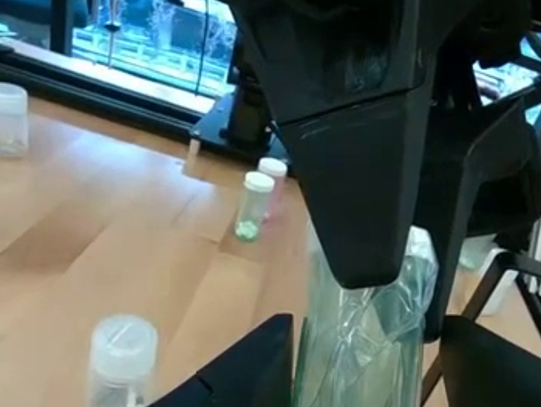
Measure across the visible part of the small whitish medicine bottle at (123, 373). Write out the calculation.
Physical size ≈ 3.0 cm
Edges: (88, 370), (150, 376)
Size in the image = √((150 - 88)² + (376 - 370)²) = 62 px
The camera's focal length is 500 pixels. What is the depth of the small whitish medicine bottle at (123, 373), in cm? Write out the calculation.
Distance = focal length · physical size / size in the image = 500 · 3.0 / 62 = 24.2 cm
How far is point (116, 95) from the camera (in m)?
0.644
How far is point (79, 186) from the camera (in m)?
0.471
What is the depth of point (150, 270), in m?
0.404
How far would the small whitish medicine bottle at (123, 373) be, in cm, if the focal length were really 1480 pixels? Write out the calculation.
Distance = focal length · physical size / size in the image = 1480 · 3.0 / 62 = 71.6 cm
